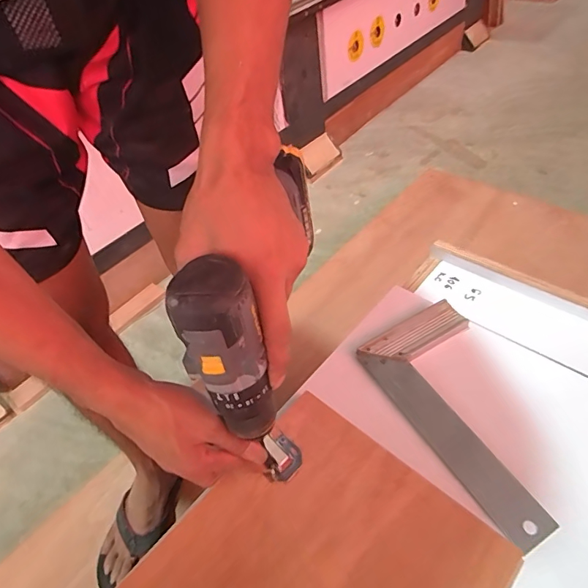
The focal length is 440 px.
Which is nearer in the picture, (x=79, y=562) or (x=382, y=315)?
(x=382, y=315)

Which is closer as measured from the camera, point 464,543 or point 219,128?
point 219,128

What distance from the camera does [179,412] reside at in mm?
334

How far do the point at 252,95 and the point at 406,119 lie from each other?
1.795 meters

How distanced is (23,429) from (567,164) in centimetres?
189.1

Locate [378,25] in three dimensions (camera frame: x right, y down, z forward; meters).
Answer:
(0.328, -1.043, 1.689)

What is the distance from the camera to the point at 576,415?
1.519ft

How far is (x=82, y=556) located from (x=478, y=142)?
1780mm

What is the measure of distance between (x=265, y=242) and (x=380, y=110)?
1.869m

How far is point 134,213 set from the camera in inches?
46.62

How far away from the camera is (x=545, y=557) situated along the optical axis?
0.429m

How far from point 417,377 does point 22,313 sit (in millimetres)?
387

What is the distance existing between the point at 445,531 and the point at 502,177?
1442 millimetres

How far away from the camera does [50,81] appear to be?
15.76 inches

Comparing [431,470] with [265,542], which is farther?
[431,470]

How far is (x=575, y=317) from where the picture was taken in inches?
21.66

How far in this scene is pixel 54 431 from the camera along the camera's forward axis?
1.079 metres

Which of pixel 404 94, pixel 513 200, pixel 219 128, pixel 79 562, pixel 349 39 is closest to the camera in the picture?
pixel 219 128

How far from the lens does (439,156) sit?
1735mm

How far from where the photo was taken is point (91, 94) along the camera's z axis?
1.405 ft

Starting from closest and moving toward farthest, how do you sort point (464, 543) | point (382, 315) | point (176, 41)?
point (464, 543)
point (176, 41)
point (382, 315)

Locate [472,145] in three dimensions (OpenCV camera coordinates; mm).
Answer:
(690, -577, 1687)

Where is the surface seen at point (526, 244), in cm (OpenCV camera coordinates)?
(65.7, -13.9, 122.7)
